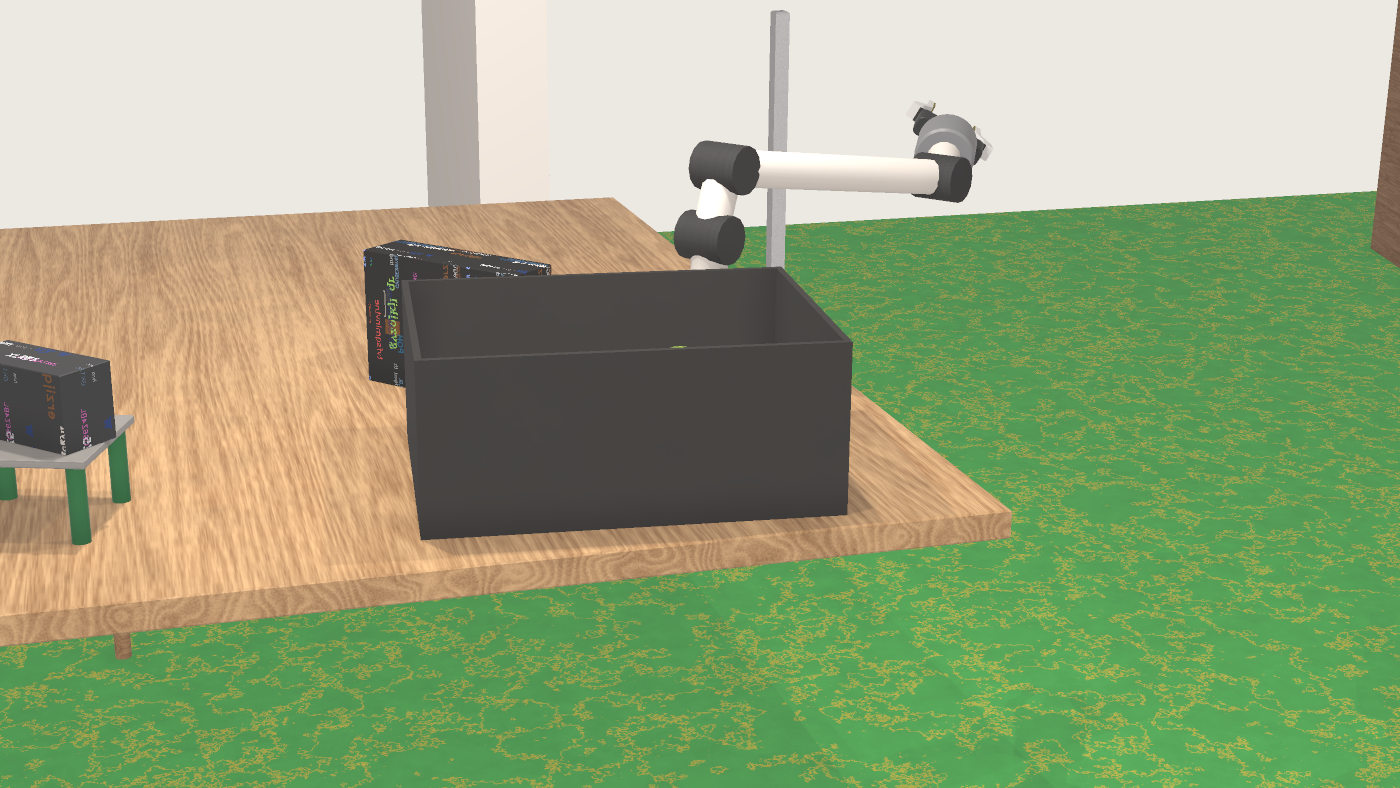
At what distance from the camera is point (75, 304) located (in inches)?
101.42

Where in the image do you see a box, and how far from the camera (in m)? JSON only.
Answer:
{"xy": [54, 398], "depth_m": 1.736}

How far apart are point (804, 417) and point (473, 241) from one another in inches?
48.91

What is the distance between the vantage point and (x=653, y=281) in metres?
2.055

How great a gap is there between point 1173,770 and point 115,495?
1.818m

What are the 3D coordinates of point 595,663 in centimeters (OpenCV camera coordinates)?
(-18.1, 46.8, 340.1)

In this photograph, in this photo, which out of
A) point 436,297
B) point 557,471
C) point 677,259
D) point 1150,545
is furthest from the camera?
point 1150,545

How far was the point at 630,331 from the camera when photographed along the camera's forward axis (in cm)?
206.7

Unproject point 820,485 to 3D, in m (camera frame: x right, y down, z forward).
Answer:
(0.113, 0.086, 1.838)

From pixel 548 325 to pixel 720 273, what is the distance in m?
0.189

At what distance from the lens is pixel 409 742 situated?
10.220 feet

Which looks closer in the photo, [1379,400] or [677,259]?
[677,259]

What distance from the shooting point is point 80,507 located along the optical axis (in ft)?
5.755

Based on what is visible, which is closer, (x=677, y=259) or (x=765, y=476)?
(x=765, y=476)

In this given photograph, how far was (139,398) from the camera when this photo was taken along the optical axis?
2.185 metres

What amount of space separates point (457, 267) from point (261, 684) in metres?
1.411

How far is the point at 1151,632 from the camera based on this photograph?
3.544 metres

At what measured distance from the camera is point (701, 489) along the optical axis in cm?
181.7
